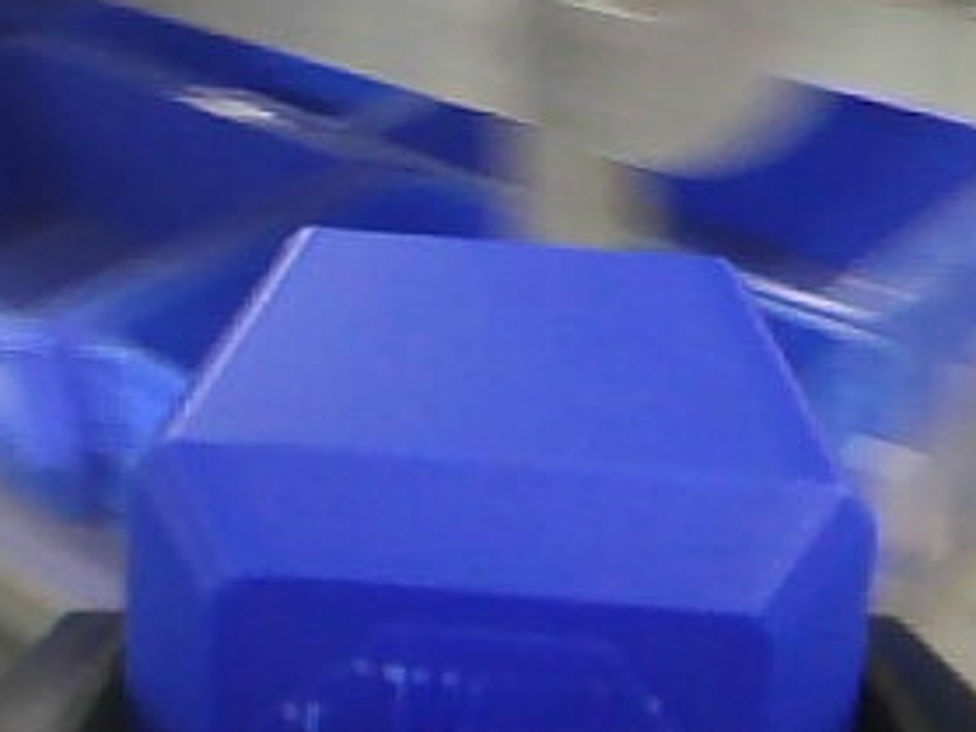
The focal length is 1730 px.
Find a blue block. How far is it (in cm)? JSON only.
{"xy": [491, 579], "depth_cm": 9.8}
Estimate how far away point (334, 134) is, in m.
1.39
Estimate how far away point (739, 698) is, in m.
0.10
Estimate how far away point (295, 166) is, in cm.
140.6
